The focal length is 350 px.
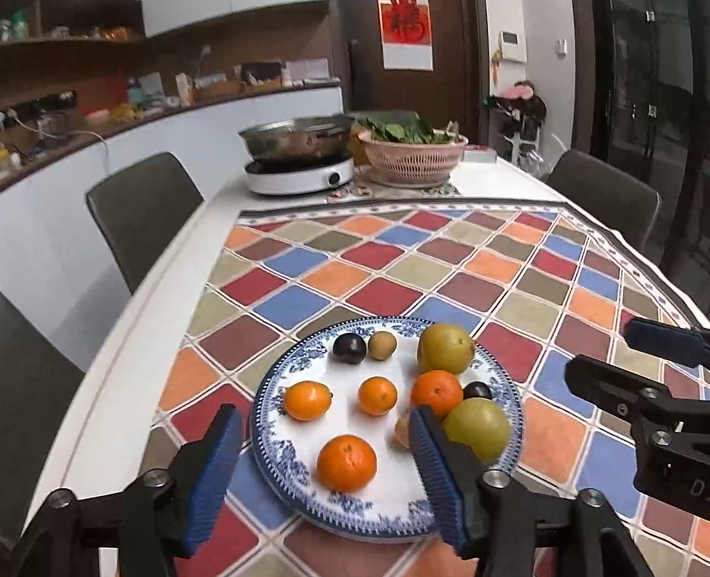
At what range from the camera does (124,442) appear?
0.780ft

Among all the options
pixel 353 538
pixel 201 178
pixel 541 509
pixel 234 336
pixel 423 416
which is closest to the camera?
pixel 541 509

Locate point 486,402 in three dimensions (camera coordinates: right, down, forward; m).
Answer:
(0.090, 0.075, 0.217)

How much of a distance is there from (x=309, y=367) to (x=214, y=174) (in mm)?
1799

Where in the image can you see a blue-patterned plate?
[273,465]

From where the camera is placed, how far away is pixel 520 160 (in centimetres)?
189.6

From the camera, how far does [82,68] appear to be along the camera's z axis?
1110 mm

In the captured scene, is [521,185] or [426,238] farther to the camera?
[521,185]

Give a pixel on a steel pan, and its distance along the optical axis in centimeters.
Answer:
(297, 140), 65.5 centimeters

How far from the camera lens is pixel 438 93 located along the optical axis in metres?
2.064

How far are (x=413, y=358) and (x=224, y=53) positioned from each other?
2116 millimetres

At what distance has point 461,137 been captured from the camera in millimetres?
736

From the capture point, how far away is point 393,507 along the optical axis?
0.636ft

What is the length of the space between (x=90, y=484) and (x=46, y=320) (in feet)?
2.468

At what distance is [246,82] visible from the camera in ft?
5.454

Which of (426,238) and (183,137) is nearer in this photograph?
(426,238)

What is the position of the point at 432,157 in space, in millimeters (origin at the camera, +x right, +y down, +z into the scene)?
(159, -266, 661)

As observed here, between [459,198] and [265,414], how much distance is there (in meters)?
0.594

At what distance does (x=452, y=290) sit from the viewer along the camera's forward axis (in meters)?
0.410
